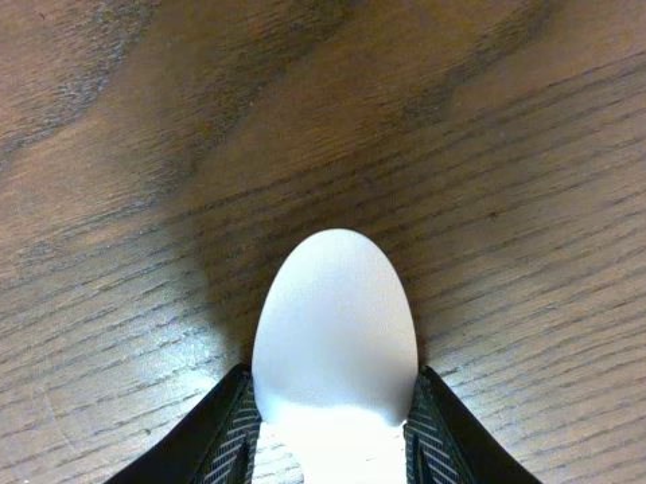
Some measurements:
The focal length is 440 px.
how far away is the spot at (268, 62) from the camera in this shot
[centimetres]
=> roughly 7.6cm
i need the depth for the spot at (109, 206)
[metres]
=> roughly 0.085m
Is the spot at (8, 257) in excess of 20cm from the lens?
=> no
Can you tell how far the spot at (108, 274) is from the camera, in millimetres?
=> roughly 90mm
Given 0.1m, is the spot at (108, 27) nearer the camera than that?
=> yes
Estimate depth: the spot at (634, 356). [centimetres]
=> roughly 9.1cm
